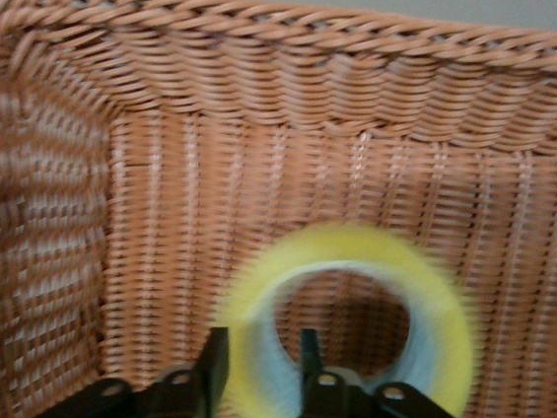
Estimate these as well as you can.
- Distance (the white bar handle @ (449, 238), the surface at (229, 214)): can't see any white bar handle
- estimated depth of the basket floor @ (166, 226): 21.6 centimeters
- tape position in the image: (363, 248)
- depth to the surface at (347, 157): 20.7 centimeters
